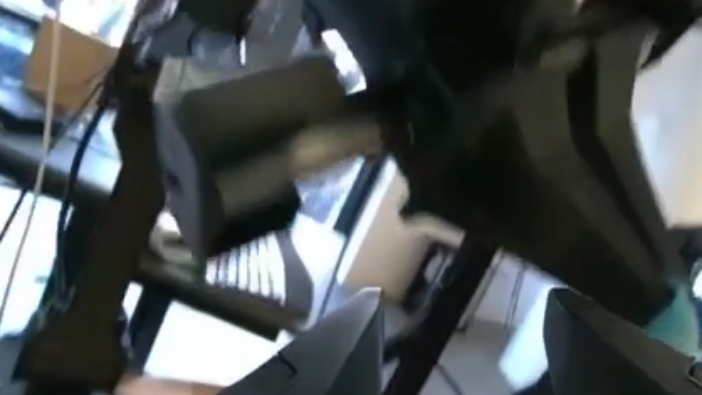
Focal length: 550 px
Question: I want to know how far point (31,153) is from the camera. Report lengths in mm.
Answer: 867

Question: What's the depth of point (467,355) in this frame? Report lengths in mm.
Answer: 3441

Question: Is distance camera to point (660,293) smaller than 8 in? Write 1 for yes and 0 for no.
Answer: 1

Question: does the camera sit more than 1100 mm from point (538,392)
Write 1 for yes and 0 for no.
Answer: 0

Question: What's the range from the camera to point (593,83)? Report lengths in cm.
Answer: 14.6

